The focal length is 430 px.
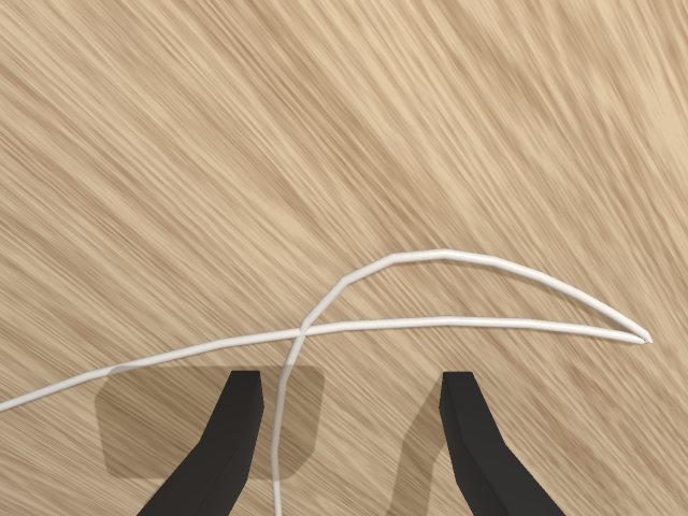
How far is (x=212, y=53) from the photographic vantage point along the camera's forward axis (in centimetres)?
9.9

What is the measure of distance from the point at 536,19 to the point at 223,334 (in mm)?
120

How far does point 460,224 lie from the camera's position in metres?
0.117

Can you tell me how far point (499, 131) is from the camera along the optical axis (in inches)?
4.13

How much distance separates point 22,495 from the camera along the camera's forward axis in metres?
0.189

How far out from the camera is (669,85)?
0.098 m

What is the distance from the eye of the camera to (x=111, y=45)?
99mm

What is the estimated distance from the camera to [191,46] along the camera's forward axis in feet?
0.324

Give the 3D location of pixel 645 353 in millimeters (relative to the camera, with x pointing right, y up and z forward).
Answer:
(95, -30, 136)

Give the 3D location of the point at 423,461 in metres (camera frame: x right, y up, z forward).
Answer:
(0.030, -0.078, 0.166)

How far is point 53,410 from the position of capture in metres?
0.161

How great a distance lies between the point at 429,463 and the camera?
16.7 centimetres

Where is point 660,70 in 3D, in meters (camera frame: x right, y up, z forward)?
(0.071, 0.042, 0.097)
